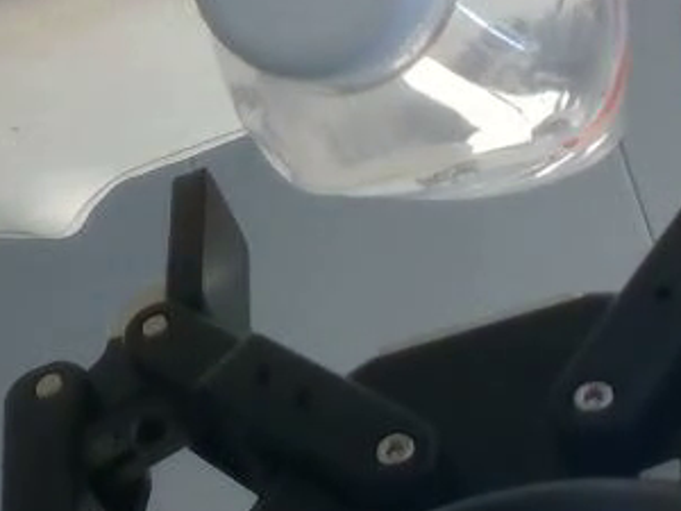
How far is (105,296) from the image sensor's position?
4.297ft

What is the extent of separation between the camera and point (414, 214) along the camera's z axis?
3.960 feet

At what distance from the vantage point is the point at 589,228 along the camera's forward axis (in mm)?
1209

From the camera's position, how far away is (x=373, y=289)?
120.9 centimetres

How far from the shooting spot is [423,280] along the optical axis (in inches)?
47.37

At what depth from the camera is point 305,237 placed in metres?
1.218

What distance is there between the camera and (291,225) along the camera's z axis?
122.0cm

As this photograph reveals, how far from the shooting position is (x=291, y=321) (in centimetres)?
122.0
